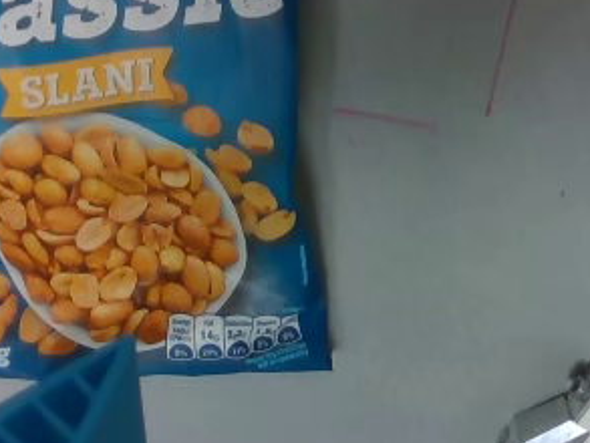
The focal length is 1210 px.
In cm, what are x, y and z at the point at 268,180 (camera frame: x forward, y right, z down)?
(44.0, -0.9, -1.5)

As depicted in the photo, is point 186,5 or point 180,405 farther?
point 180,405

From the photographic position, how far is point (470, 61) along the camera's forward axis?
0.450 metres

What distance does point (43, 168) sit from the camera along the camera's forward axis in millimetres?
441

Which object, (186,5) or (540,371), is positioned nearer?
(186,5)

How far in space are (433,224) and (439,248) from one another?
0.036ft

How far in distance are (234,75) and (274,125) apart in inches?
0.93

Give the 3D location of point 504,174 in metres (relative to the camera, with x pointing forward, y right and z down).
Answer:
(0.468, 0.081, -0.018)

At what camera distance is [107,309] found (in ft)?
1.554

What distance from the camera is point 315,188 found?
0.474 m

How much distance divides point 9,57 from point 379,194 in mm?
146

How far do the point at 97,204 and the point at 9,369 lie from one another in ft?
0.294

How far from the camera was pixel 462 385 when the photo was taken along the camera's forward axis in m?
0.509

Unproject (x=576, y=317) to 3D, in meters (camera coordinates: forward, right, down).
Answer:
(0.493, 0.116, 0.039)

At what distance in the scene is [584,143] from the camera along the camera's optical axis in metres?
0.462

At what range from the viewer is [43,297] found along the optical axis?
1.555 ft

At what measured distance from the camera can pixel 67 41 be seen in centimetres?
41.3

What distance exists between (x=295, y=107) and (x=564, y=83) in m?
0.104

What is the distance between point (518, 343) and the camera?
50.0 centimetres

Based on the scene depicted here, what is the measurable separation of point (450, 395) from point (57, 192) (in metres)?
0.185
